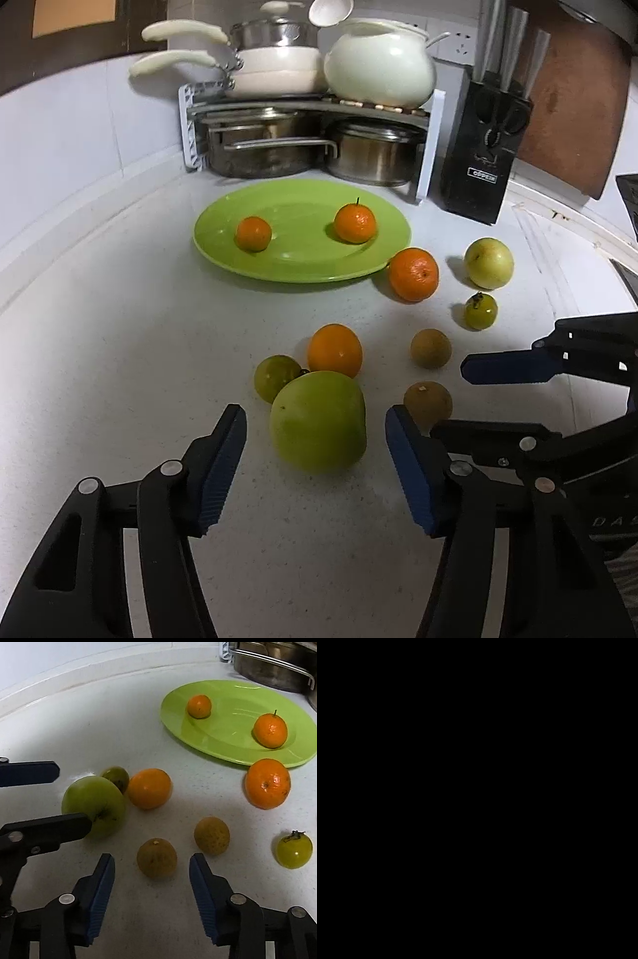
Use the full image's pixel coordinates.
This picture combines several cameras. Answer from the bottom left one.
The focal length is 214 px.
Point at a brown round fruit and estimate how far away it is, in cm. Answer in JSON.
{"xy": [157, 857], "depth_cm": 13.5}
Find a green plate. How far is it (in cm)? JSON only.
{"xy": [301, 756], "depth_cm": 18.5}
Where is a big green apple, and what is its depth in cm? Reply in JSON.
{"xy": [94, 805], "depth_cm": 14.6}
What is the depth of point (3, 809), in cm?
20.8
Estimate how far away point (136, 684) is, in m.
0.374
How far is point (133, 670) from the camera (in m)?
0.431
